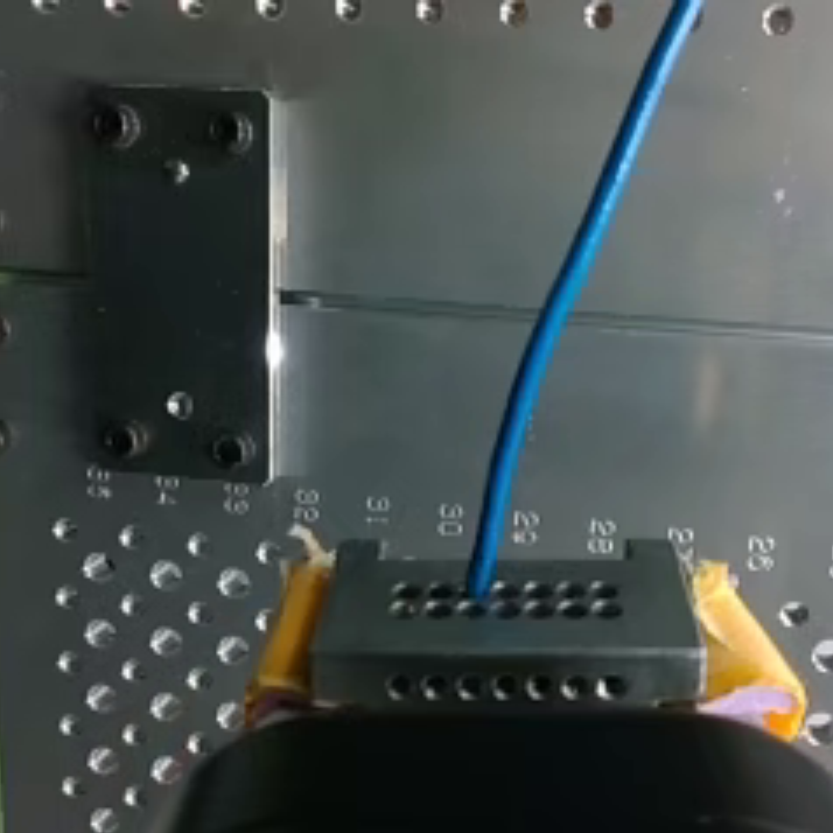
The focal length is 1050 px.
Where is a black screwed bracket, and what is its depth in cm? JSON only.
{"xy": [176, 285], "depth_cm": 27.3}
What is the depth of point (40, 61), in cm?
27.0
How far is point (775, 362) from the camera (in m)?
0.255
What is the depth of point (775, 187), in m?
0.246
